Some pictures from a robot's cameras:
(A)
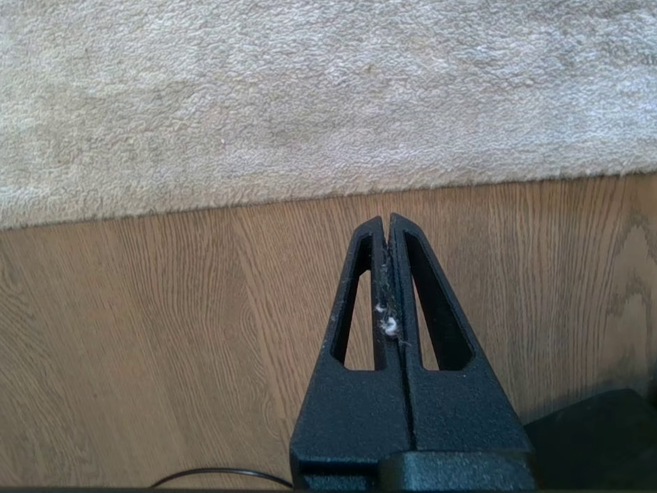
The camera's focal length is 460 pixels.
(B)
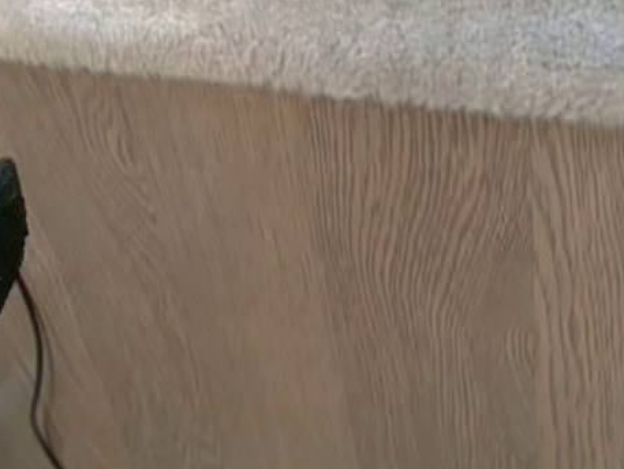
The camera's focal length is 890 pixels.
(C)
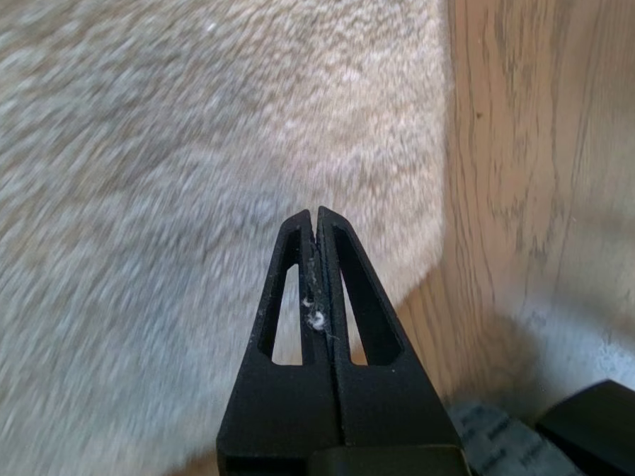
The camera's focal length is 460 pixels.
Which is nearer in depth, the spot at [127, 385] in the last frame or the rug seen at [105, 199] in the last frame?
the rug seen at [105, 199] in the last frame
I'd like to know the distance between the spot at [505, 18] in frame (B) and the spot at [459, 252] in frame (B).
~5.6 in
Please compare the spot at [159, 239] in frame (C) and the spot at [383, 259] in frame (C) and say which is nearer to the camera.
the spot at [159, 239] in frame (C)
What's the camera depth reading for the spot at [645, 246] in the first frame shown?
~17.1 in
